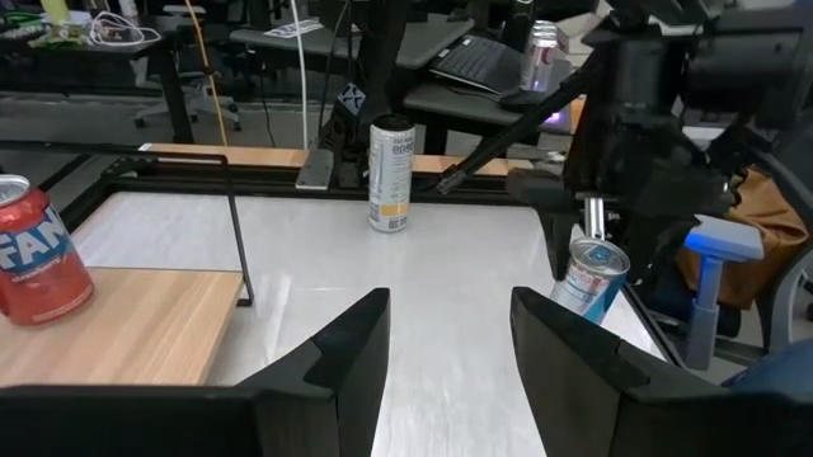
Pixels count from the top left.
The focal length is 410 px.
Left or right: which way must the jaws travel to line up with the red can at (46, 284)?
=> left
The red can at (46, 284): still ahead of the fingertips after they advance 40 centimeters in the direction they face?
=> no
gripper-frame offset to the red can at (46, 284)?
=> left by 30.8 centimeters / down by 9.8 centimeters / forward by 19.9 centimeters
